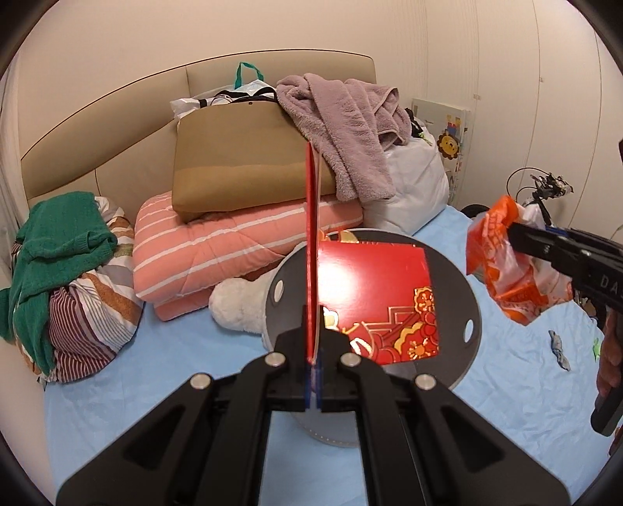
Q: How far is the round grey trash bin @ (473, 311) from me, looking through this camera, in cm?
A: 20.4 cm.
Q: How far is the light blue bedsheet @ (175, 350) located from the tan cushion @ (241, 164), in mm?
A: 457 mm.
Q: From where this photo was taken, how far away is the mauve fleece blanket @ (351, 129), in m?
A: 0.518 m.
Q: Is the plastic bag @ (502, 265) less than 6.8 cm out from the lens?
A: No.
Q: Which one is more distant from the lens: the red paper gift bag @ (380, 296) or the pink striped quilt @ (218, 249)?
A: The pink striped quilt.
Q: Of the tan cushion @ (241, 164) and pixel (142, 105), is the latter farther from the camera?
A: Yes.
